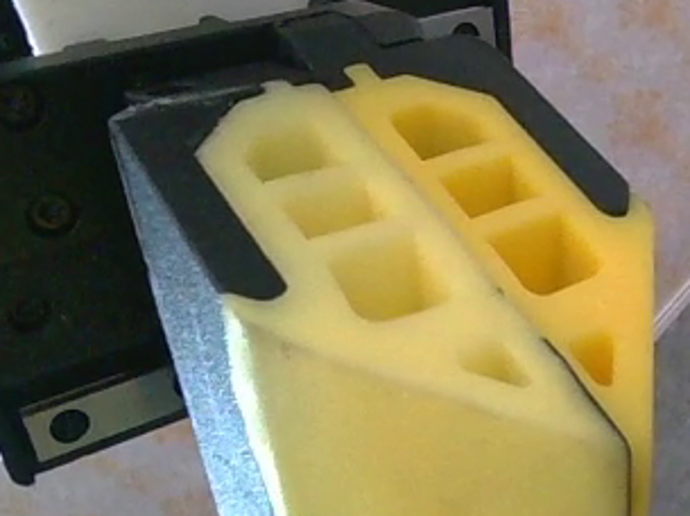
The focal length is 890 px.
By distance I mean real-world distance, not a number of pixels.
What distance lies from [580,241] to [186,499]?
27.50 inches

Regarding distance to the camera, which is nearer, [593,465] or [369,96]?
[593,465]

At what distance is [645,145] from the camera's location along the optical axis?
0.728m

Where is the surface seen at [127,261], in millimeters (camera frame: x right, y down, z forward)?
(-31, 1, 133)

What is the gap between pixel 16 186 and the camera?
12.2 cm

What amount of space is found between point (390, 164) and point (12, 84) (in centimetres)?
5.0

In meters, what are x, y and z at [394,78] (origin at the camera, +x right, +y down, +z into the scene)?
(0.007, -0.023, 0.114)

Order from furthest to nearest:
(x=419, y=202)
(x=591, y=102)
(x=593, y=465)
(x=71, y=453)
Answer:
(x=591, y=102) > (x=71, y=453) > (x=419, y=202) > (x=593, y=465)

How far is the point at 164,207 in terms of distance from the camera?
94 mm

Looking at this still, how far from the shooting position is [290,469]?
87mm

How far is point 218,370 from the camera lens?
93 millimetres

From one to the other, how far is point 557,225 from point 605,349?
0.018 meters

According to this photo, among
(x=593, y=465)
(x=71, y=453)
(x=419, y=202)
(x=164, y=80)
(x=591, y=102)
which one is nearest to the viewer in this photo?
(x=593, y=465)

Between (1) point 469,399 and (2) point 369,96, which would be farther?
(2) point 369,96

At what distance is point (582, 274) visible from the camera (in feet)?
0.312

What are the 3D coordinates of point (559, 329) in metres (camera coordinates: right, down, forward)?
(0.021, 0.007, 0.085)

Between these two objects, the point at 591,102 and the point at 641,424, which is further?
the point at 591,102

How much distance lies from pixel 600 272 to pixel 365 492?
3.3cm

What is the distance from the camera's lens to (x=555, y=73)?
2.314 ft

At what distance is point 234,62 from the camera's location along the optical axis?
0.126m

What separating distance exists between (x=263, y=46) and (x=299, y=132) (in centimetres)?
2.7

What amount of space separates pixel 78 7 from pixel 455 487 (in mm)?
86

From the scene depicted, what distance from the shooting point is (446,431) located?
0.077m
